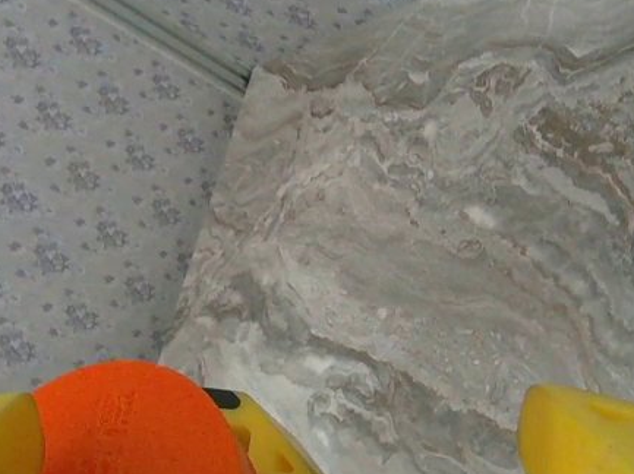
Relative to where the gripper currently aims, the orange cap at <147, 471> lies 0.022 meters left and 0.010 meters down.
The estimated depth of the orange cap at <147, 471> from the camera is 0.095 meters.
